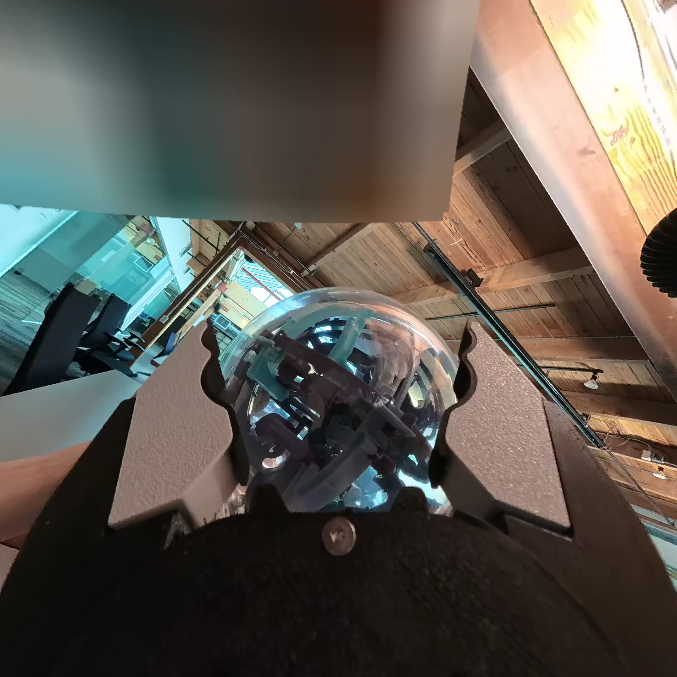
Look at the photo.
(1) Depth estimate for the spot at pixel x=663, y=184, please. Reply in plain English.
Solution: 1.38 m or so.
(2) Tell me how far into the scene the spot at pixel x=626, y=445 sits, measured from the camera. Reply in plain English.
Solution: 4.24 m or so.
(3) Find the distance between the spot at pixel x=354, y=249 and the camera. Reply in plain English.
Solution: The spot at pixel x=354, y=249 sits about 4.29 m away.
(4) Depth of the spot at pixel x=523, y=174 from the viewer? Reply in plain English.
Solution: It's 2.19 m away.
